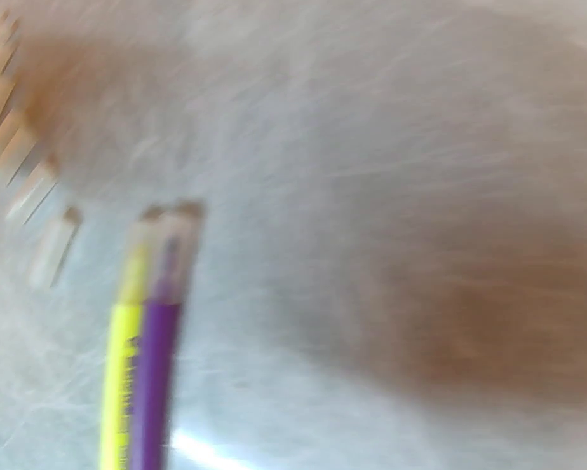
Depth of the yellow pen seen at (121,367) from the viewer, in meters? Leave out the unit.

0.164

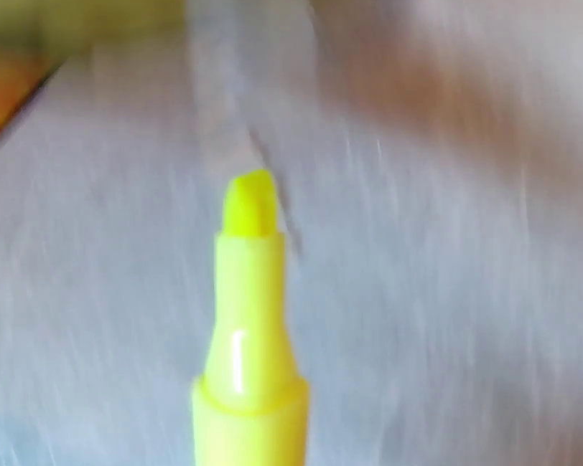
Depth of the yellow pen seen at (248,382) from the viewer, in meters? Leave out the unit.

0.054

